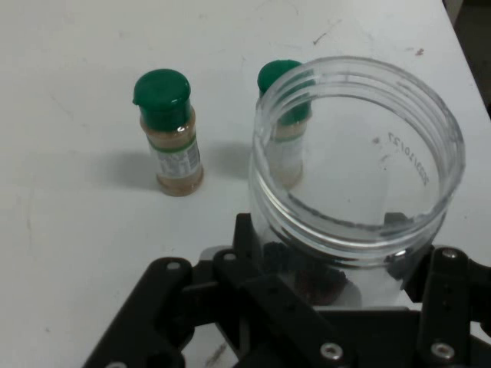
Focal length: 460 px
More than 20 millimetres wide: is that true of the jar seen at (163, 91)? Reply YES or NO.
YES.
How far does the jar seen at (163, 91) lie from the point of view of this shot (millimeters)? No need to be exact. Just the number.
295
